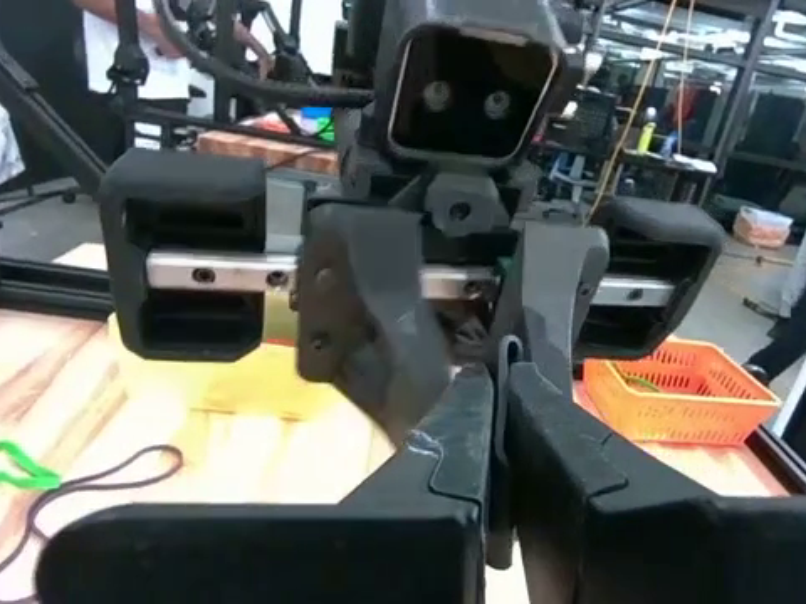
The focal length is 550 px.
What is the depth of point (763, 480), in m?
0.461
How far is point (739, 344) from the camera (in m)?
2.961
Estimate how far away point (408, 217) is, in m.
0.144
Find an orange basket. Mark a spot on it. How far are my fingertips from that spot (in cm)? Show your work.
Where the fingertips would meet: pixel (505, 390), depth ≈ 10.9 cm
Orange basket: pixel (711, 405), depth ≈ 46.5 cm
Ahead = object depth - fingertip depth = 46.5 - 10.9 = 35.6 cm
Right of the fingertips ≈ 21.0 cm
Down from the fingertips ≈ 7.4 cm
Straight-line distance = √(ahead² + right² + down²) = √(35.6² + 21.0² + 7.4²) = 42.0 cm
